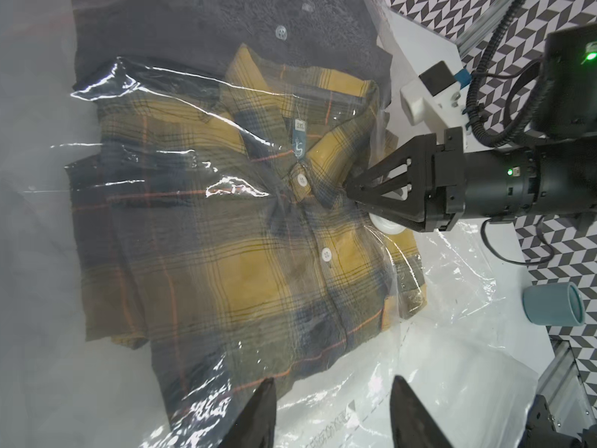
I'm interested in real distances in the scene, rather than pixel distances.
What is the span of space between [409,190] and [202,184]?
0.16m

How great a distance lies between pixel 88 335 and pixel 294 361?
0.14 m

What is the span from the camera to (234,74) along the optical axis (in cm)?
21.3

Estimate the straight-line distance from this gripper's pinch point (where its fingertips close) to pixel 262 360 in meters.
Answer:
0.09

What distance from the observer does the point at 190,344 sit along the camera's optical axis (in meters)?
0.16

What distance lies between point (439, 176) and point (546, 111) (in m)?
0.07

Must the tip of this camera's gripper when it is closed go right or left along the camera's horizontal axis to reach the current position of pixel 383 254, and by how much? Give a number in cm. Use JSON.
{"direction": "right", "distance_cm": 8.3}

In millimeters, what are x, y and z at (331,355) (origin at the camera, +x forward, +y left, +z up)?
(206, -29, -104)

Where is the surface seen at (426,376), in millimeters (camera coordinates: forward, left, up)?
(310, -166, -185)

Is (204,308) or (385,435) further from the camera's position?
(385,435)

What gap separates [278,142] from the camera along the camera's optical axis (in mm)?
226

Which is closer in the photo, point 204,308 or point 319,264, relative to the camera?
point 204,308

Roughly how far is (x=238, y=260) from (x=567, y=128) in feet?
0.77

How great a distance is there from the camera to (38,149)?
0.17 m

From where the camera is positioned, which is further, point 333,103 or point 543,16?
point 543,16

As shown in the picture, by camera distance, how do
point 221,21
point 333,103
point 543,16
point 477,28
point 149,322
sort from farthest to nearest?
point 477,28 → point 543,16 → point 333,103 → point 221,21 → point 149,322

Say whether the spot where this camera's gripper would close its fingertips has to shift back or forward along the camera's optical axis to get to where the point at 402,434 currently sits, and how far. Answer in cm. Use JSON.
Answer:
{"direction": "back", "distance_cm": 2.3}

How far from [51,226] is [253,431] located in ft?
0.62

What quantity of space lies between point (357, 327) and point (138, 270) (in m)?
0.18

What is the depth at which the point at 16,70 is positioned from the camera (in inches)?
6.98

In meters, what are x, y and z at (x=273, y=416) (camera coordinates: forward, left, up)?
(0.083, 0.008, -0.061)

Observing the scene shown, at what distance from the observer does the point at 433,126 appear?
0.21 m

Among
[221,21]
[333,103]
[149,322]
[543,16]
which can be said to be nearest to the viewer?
[149,322]

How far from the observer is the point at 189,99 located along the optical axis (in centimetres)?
19.5

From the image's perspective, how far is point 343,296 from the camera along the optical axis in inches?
8.68

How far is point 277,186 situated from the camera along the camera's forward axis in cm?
21.5

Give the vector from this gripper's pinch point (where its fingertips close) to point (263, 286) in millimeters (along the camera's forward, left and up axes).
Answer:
(88, 30, 11)
